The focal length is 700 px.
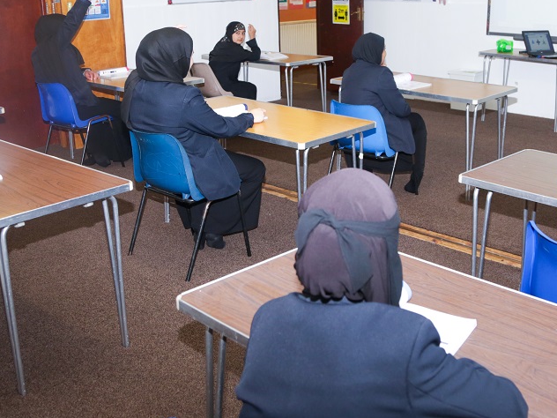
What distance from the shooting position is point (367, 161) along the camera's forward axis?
4894 millimetres

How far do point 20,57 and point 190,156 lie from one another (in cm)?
335

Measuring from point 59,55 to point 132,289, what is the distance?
246cm

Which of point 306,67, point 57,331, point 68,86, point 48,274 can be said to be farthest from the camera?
point 306,67

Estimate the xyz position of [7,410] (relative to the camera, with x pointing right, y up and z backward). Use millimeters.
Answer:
(-975, -724, -2702)

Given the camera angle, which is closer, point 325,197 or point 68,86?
point 325,197

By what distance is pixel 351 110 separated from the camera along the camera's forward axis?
4304mm

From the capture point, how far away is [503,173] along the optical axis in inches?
116

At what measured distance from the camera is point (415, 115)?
4.98 meters

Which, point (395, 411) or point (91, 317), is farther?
point (91, 317)

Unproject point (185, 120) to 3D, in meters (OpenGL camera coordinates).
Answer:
(-0.45, 0.43, -3.45)

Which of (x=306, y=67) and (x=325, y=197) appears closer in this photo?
(x=325, y=197)

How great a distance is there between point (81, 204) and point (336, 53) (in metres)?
6.44

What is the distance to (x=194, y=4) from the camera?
7279mm

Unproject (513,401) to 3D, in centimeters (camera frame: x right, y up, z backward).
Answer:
(43, -35, -127)

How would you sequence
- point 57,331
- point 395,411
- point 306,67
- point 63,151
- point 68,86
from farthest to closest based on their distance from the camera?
point 306,67, point 63,151, point 68,86, point 57,331, point 395,411

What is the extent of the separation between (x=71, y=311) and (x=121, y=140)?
2.54 metres

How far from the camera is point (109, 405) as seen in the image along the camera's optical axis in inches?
106

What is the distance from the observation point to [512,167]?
3.03 meters

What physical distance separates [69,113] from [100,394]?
3.04 metres

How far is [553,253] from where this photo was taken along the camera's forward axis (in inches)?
75.0

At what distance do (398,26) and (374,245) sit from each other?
7408mm

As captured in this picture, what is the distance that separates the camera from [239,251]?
406 cm
